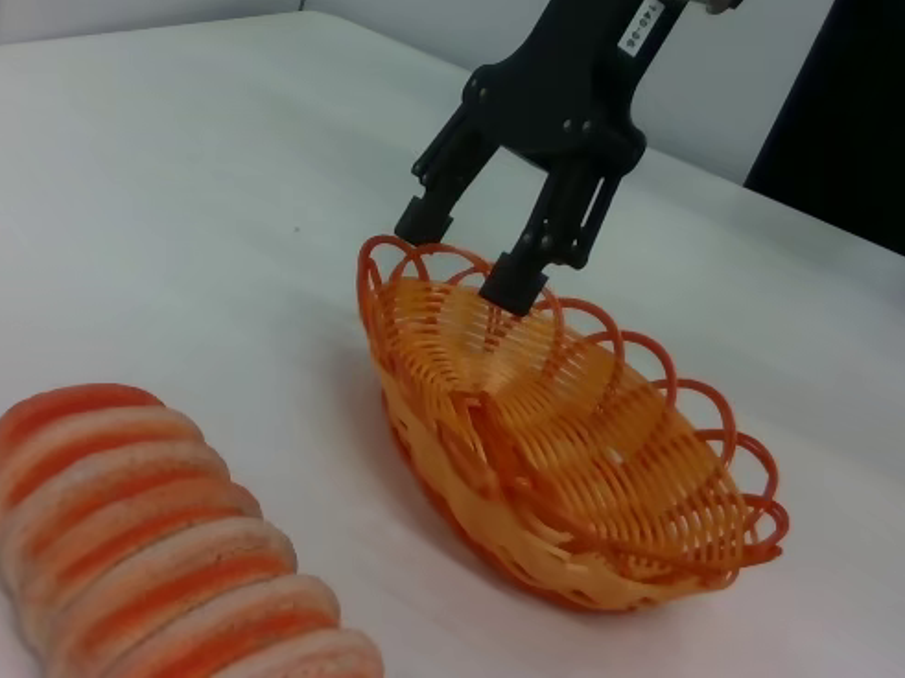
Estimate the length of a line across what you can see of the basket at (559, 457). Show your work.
True size ≈ 15.9 cm
Edges: (358, 283), (732, 579)
Size in pixels = √((732 - 358)² + (579 - 283)²) = 477 px
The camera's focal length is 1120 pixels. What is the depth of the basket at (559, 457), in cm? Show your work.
Distance = focal length · true size / size in pixels = 1120 · 15.9 / 477 = 37.3 cm
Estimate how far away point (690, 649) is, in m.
0.329
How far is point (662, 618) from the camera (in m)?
0.338
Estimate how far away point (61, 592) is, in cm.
24.1
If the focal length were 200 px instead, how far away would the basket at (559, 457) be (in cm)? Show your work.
Distance = focal length · true size / size in pixels = 200 · 15.9 / 477 = 6.7 cm
